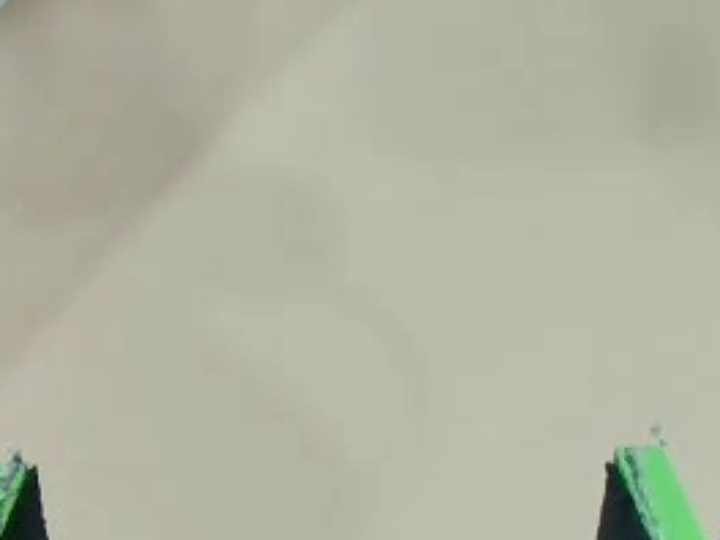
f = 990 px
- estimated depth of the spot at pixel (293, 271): 39.1 cm
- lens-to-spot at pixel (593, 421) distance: 38.8 cm
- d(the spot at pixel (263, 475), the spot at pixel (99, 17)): 20.1 cm
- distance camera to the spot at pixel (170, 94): 39.3 cm
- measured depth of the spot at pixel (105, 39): 39.4 cm
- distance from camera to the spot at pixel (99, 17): 39.5 cm
